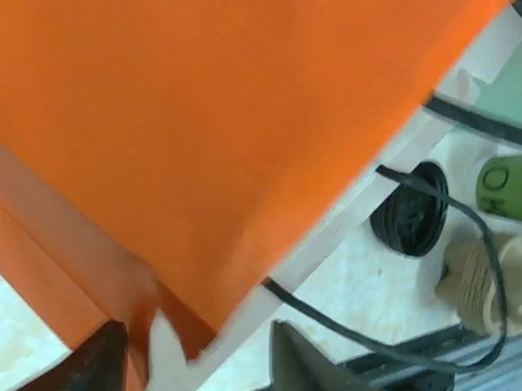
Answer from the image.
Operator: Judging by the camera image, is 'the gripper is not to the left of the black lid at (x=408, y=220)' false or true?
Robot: False.
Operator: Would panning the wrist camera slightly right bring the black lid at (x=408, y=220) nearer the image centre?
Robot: Yes.
